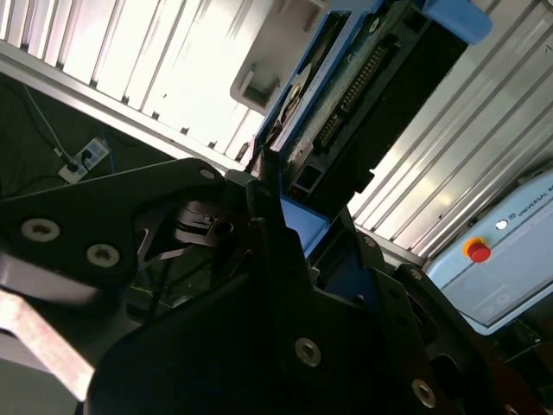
(1) Measure how much further back the spot at (117, 83) is relative to the spot at (213, 205). Answer in m. A rough figure will do. Digits only.
Solution: 0.30
(2) Measure how much further back the spot at (62, 158) is relative to the spot at (345, 271). Answer in m. A rough figure will do. Digits only.
Solution: 1.20
(3) From the camera, how far is the spot at (289, 306) (m)? A rough figure will do. Digits only.
Solution: 0.08
